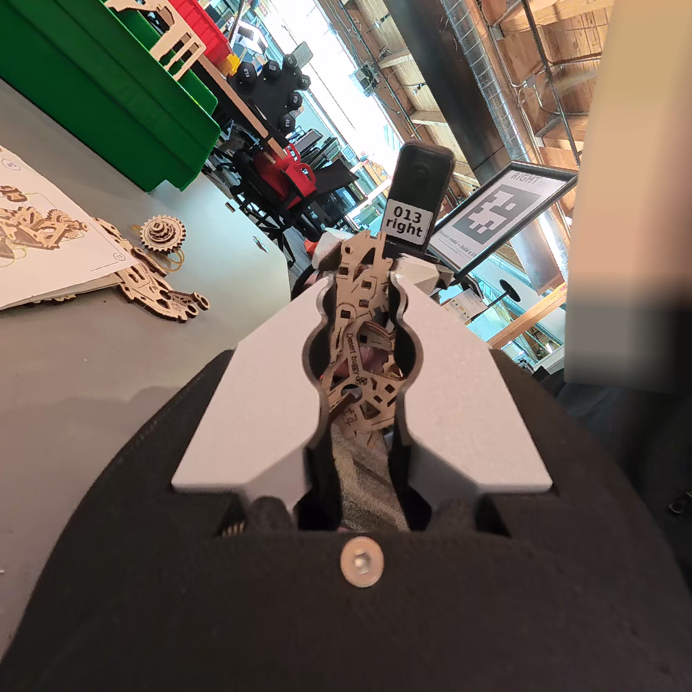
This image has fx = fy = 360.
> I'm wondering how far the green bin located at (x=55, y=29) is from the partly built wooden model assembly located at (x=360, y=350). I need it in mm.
Straight line: 351mm.
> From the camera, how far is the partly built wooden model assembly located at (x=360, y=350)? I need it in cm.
Around 15.4cm.
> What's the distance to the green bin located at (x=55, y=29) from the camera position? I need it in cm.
Roughly 26.2cm from the viewpoint.
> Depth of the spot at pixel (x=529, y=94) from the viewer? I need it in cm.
It's roughly 359.1cm from the lens.
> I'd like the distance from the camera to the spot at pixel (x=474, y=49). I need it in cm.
Looks like 303.1cm.
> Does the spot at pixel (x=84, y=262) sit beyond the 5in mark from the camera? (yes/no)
Yes
